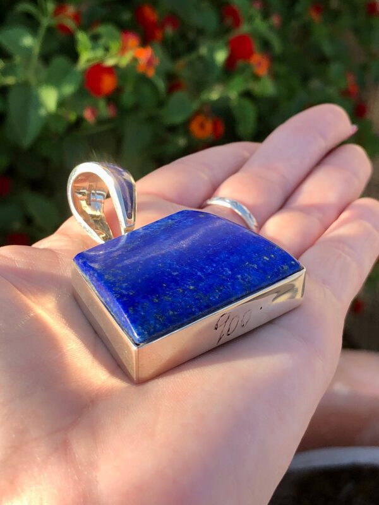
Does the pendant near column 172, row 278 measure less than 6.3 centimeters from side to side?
Yes.
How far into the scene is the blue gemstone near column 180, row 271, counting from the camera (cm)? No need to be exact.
14 centimeters.
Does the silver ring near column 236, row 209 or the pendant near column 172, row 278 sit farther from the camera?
The silver ring.
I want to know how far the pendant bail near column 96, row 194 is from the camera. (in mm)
175 millimeters.
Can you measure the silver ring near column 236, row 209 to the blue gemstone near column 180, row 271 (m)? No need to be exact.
0.05 meters.
